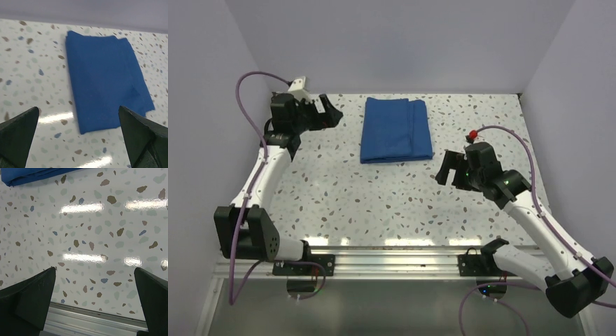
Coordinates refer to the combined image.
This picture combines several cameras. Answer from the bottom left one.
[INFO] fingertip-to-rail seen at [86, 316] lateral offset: 2.4 cm left.
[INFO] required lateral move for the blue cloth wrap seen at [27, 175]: Left.
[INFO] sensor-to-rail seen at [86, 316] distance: 37.0 cm.
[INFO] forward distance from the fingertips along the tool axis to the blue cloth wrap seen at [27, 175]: 24.3 cm.
